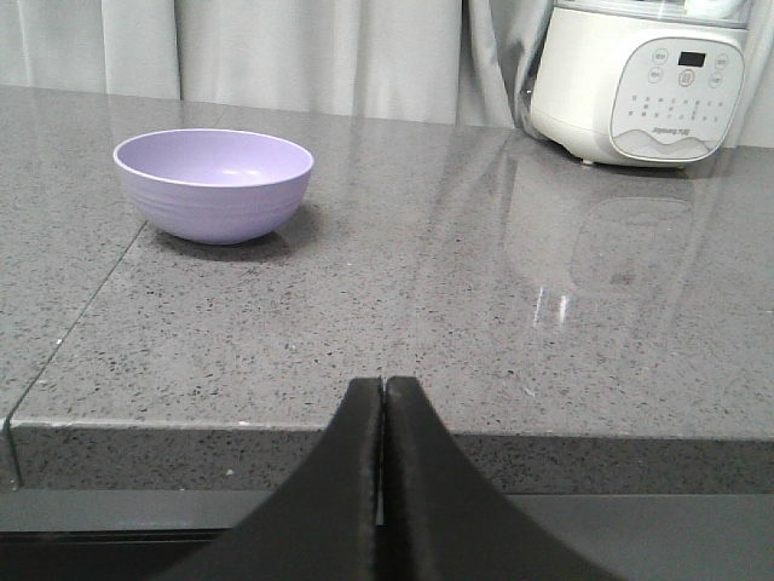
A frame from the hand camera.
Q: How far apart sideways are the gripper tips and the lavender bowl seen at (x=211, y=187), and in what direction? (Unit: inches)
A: Just about 4.1 in to the left.
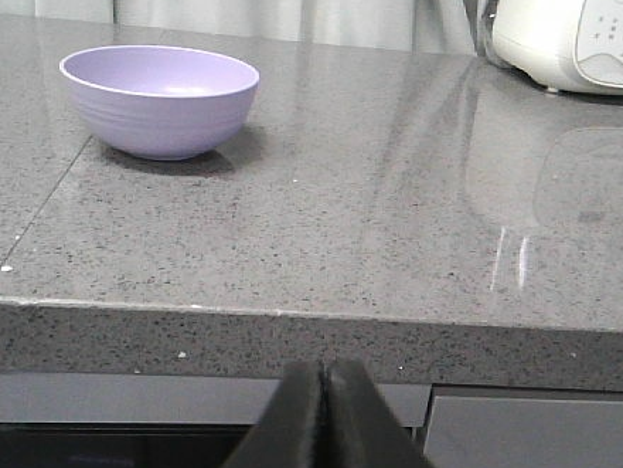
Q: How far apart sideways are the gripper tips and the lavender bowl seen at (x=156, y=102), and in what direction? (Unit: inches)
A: Just about 4.0 in to the left.
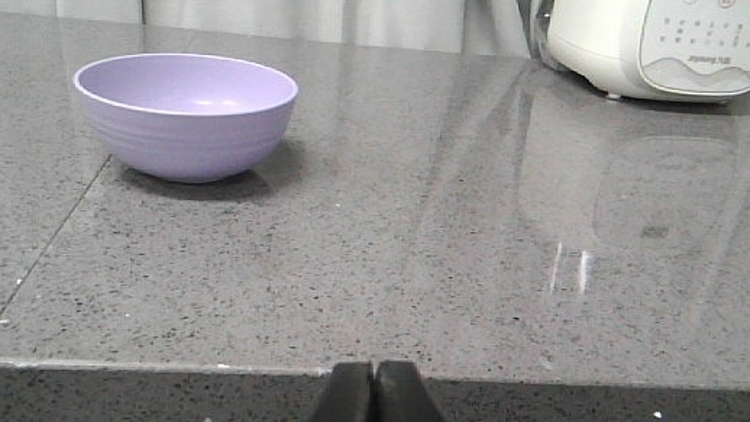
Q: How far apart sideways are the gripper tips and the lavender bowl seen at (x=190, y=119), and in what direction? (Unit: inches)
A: Just about 3.9 in to the left.
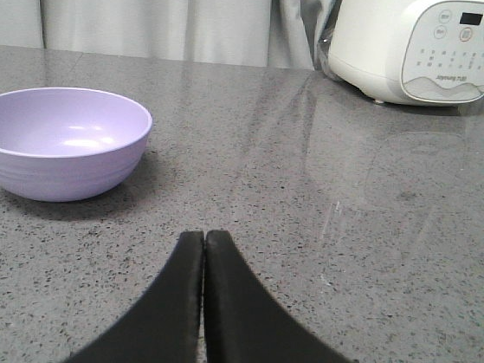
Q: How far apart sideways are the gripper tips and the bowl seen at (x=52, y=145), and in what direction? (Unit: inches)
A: Just about 5.1 in to the left.
